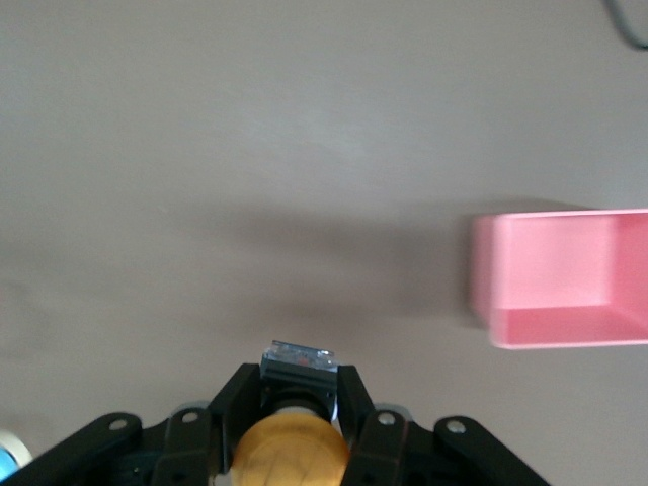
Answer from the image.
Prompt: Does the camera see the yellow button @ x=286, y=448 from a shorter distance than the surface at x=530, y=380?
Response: Yes

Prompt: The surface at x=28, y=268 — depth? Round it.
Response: 37 centimetres

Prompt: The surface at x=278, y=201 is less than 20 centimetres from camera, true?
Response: No

